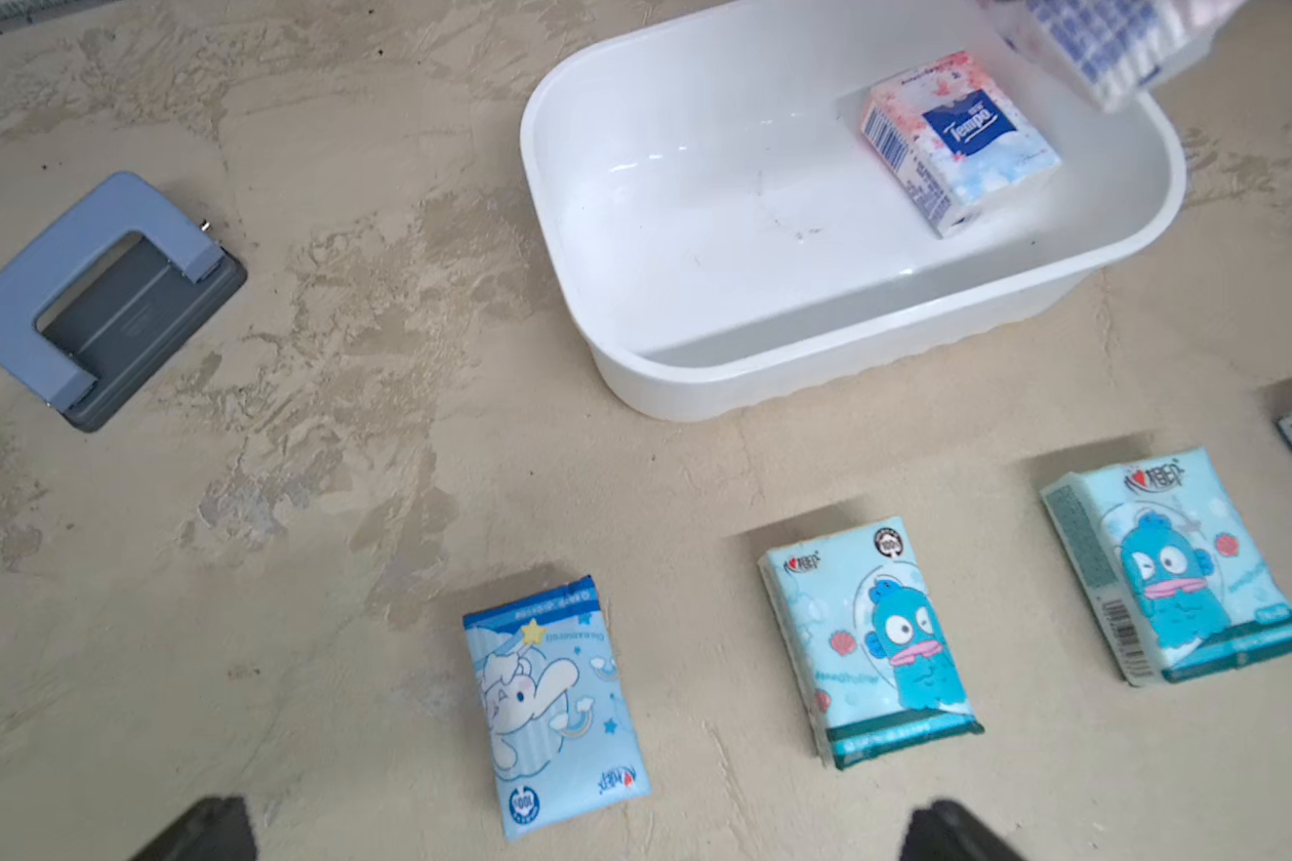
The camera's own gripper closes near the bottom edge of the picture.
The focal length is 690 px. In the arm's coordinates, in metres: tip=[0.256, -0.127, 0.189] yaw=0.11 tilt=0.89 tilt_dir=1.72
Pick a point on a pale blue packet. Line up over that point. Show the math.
Pale blue packet: pixel (569, 771)
Going straight down, the gripper lands at: (608, 797)
Error right in the image ~ -0.013 m
Error up in the image ~ 0.008 m
Image right, in the arm's axes = (cos(yaw), sin(yaw)) = (cos(0.11), sin(0.11)) = (0.994, 0.110)
Image up, in the arm's axes = (-sin(yaw), cos(yaw)) = (-0.110, 0.994)
Move = error right * image right + error up * image up = -0.013 * (0.994, 0.110) + 0.008 * (-0.110, 0.994) = (-0.014, 0.007) m
Target = tip + move = (0.256, -0.127) + (-0.014, 0.007) = (0.242, -0.120) m
Distance to move = sqrt((-0.014)**2 + 0.007**2) = 0.016 m
Already lined up (within 0.02 m)? 0.016 < 0.02, so yes
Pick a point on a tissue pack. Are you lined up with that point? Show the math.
Tissue pack: pixel (1192, 612)
Going straight down, the gripper lands at: (608, 797)
Error right in the image ~ 0.199 m
Error up in the image ~ 0.052 m
Image right, in the arm's axes = (cos(yaw), sin(yaw)) = (cos(0.11), sin(0.11)) = (0.994, 0.110)
Image up, in the arm's axes = (-sin(yaw), cos(yaw)) = (-0.110, 0.994)
Move = error right * image right + error up * image up = 0.199 * (0.994, 0.110) + 0.052 * (-0.110, 0.994) = (0.192, 0.074) m
Target = tip + move = (0.256, -0.127) + (0.192, 0.074) = (0.448, -0.053) m
Distance to move = sqrt(0.192**2 + 0.074**2) = 0.206 m
Lined up (within 0.02 m)? 0.206 >= 0.02, so no
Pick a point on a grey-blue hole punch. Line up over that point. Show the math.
Grey-blue hole punch: pixel (112, 288)
Going straight down, the gripper lands at: (608, 797)
Error right in the image ~ -0.232 m
Error up in the image ~ 0.206 m
Image right, in the arm's axes = (cos(yaw), sin(yaw)) = (cos(0.11), sin(0.11)) = (0.994, 0.110)
Image up, in the arm's axes = (-sin(yaw), cos(yaw)) = (-0.110, 0.994)
Move = error right * image right + error up * image up = -0.232 * (0.994, 0.110) + 0.206 * (-0.110, 0.994) = (-0.253, 0.179) m
Target = tip + move = (0.256, -0.127) + (-0.253, 0.179) = (0.003, 0.052) m
Distance to move = sqrt((-0.253)**2 + 0.179**2) = 0.310 m
Already lined up (within 0.02 m)? 0.310 >= 0.02, so no
